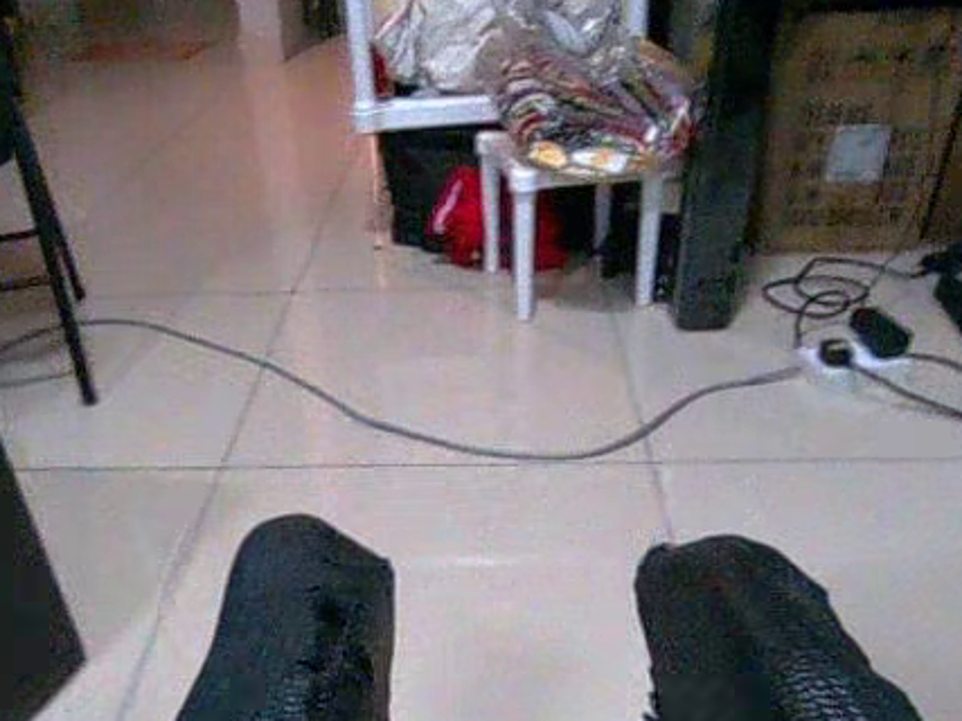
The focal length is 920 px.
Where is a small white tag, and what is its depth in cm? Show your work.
Location: (859, 145)
Edges: (827, 154), (886, 154)
Span in pixels = 886 − 827 = 59 px
Actual span ≈ 9.7 cm
Distance = focal length × actual span / span in pixels = 920 × 9.7 / 59 = 151.3 cm
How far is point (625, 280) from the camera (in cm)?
159.7
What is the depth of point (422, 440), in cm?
123.4
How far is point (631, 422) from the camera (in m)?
1.240
